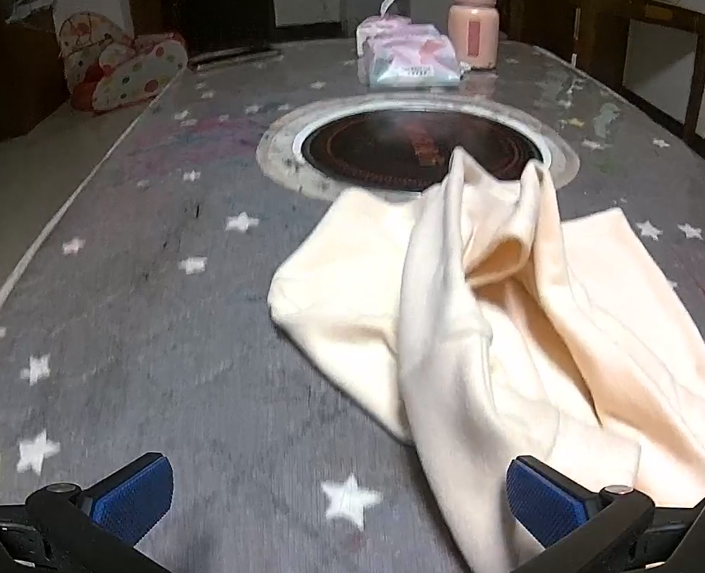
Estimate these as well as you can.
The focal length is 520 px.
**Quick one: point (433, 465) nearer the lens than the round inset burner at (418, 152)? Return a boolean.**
true

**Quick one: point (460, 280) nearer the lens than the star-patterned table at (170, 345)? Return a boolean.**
true

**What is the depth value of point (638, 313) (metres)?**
0.274 m

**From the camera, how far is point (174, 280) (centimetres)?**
32.8 cm

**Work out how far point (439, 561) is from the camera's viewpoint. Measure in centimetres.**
17.5 cm

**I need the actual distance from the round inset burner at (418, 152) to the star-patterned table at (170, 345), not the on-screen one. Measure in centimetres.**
31.5 cm

